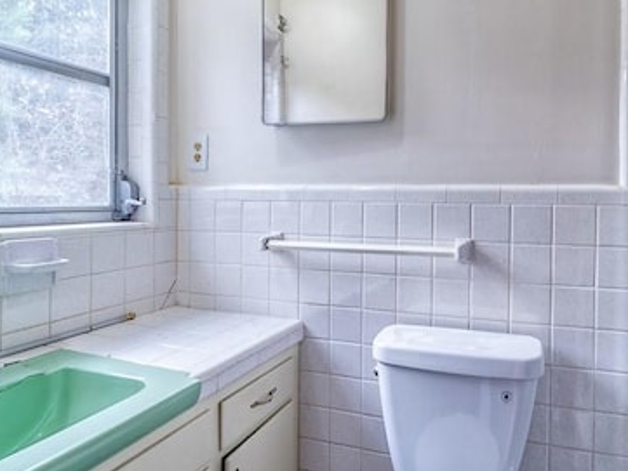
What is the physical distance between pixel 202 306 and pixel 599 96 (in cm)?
150

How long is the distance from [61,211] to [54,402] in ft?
1.91

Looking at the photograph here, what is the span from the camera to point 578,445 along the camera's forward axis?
114 centimetres

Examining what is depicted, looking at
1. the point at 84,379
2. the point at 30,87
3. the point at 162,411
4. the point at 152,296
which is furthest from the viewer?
the point at 152,296

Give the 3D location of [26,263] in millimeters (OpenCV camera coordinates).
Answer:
(-708, 63, 1312)

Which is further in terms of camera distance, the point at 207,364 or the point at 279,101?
the point at 279,101

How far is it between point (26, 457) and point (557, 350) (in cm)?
117

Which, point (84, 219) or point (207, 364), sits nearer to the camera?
point (207, 364)

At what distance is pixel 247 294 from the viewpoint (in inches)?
63.7

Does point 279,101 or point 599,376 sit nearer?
point 599,376

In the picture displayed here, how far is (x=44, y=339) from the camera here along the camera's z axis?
4.60ft

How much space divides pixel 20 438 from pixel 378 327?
891 millimetres

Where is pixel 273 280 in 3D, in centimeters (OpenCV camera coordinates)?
(-11, 15, 156)

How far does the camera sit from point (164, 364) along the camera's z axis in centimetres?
118

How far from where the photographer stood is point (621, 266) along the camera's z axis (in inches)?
41.4

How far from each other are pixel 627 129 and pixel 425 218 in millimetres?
621

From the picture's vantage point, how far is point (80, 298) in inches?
58.2

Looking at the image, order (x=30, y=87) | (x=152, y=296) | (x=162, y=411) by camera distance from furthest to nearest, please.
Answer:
(x=152, y=296)
(x=30, y=87)
(x=162, y=411)

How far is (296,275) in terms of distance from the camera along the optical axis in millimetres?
1520

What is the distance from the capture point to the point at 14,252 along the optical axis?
1293mm

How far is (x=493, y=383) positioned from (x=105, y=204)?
1.38 metres

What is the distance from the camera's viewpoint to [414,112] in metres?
1.32

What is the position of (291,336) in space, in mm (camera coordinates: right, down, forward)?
(-51, 317, 1454)
